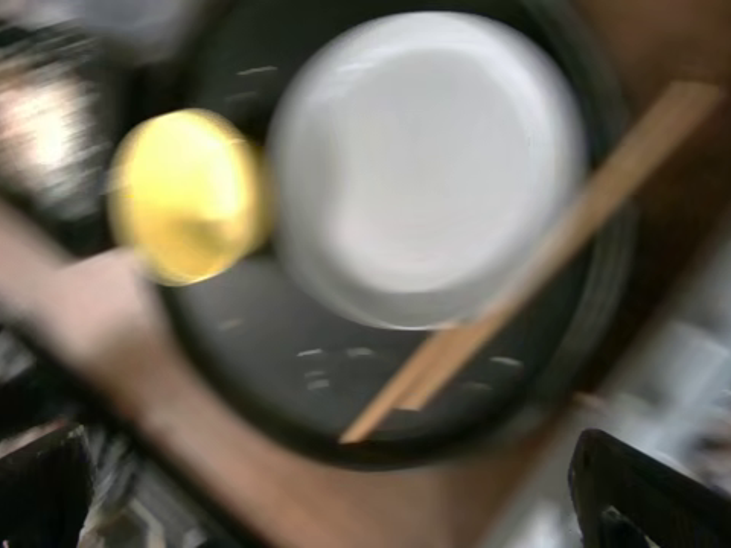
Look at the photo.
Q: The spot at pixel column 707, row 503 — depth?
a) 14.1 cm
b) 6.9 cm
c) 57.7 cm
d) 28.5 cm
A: b
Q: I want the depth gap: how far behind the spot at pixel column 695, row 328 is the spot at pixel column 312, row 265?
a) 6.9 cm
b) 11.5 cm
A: b
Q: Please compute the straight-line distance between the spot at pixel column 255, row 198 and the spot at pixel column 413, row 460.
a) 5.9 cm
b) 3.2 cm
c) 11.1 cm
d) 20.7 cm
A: d
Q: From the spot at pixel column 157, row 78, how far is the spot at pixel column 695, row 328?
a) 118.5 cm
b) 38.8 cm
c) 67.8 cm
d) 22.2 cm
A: b
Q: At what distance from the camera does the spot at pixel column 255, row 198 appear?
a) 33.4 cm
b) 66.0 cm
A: a
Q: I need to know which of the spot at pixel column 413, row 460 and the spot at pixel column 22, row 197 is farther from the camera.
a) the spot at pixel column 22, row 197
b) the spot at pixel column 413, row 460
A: a
